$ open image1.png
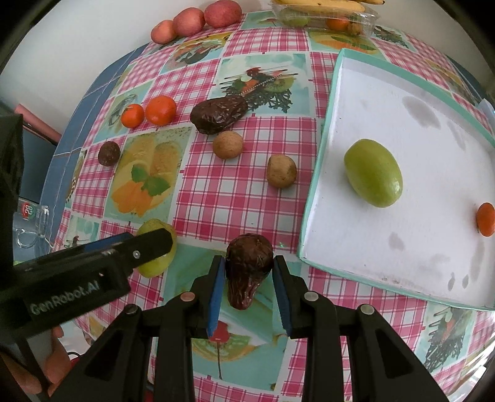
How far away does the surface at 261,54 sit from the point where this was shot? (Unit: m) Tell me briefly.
0.189 m, roughly.
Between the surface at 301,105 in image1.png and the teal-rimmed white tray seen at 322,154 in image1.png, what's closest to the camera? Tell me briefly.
The teal-rimmed white tray seen at 322,154 in image1.png is closest.
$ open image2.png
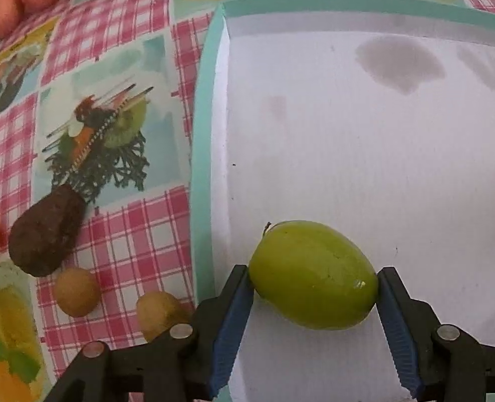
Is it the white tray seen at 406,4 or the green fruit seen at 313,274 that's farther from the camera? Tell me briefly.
The white tray.
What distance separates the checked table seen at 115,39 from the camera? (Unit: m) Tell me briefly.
Maybe 0.200 m.
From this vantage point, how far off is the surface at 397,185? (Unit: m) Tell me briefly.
It's about 0.139 m away.
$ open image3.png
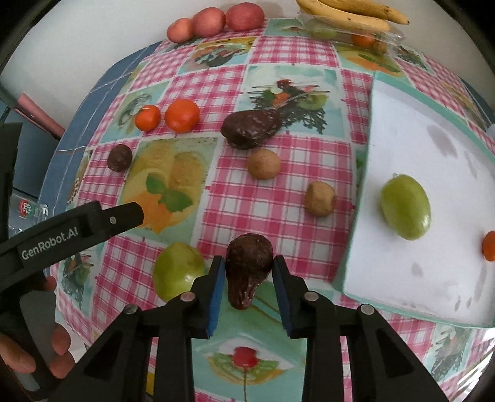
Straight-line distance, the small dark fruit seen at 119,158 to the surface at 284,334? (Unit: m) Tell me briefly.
About 0.242 m, straight-line.
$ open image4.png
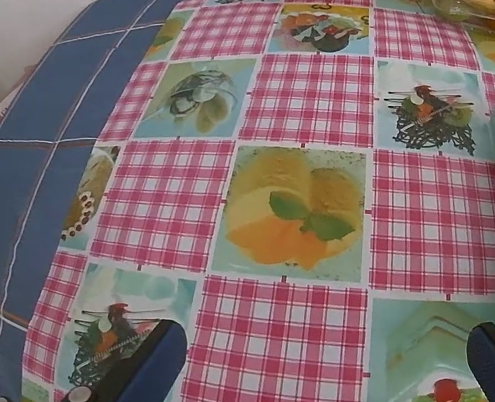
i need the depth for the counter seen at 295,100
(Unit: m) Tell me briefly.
Estimated at 0.321 m.
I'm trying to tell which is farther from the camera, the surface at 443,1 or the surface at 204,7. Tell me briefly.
That would be the surface at 204,7.
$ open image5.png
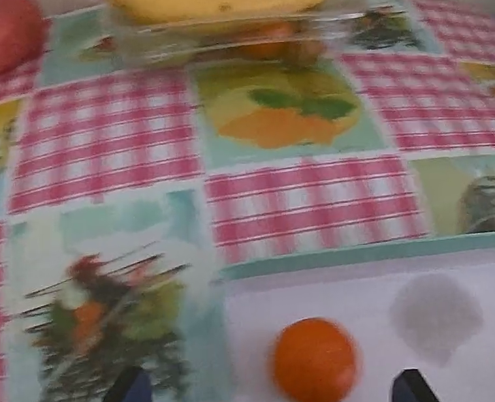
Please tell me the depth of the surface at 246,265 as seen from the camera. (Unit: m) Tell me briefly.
That's 0.174 m.
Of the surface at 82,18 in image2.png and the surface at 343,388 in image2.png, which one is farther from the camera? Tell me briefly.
The surface at 82,18 in image2.png is further away.
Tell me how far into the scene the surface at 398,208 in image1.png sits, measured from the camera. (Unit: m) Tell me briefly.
Around 0.119 m.
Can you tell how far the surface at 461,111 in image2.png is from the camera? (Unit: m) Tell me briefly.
0.146 m.
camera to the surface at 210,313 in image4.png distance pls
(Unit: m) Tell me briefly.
0.240 m, roughly.
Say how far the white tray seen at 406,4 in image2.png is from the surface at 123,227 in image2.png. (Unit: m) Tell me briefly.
Just about 0.218 m.
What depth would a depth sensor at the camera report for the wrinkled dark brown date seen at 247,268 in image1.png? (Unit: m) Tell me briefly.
It's 0.113 m away.
